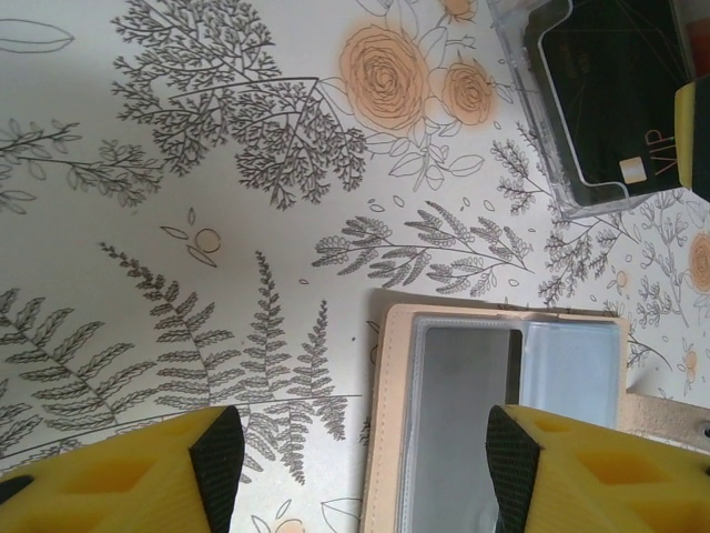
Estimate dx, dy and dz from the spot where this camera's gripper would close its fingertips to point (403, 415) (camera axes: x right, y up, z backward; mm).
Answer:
(14, -19, -61)

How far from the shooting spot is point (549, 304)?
0.21 metres

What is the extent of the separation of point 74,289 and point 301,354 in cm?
6.8

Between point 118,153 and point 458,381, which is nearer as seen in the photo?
point 118,153

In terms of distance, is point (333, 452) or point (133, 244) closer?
point (133, 244)

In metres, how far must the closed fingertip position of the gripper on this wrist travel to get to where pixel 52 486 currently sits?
0.06

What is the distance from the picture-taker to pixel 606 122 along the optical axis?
0.19m

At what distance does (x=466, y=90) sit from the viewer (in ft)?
0.60

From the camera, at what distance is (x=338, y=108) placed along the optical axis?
153 mm

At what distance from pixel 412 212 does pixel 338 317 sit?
0.165 feet

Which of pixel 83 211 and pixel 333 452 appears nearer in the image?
pixel 83 211

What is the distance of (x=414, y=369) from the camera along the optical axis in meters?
0.16

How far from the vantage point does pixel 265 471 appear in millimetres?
139

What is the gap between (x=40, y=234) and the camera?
0.363ft

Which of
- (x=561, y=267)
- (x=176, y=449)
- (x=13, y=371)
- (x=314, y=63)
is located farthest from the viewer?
(x=561, y=267)

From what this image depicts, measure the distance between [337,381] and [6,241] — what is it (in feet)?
0.34

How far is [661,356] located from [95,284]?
295 millimetres

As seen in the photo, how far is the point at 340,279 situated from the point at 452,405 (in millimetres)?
66

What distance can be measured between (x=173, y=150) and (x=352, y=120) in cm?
6.3

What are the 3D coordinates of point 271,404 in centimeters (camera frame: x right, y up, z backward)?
(-2.8, -4.5, -14.0)

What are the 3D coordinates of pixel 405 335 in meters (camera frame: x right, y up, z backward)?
(0.017, -0.025, -0.155)

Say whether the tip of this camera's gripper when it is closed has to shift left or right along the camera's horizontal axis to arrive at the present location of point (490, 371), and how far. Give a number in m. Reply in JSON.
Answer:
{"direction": "right", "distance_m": 0.052}

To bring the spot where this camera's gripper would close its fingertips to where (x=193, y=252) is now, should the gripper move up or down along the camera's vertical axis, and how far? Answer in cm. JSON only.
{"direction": "up", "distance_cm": 3.9}

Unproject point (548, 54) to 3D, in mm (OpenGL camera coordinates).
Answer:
(84, 94, -189)

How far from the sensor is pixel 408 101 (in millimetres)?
168

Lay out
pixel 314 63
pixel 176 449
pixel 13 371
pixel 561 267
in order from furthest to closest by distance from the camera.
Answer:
pixel 561 267 > pixel 314 63 > pixel 13 371 > pixel 176 449

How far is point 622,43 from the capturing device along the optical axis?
176mm
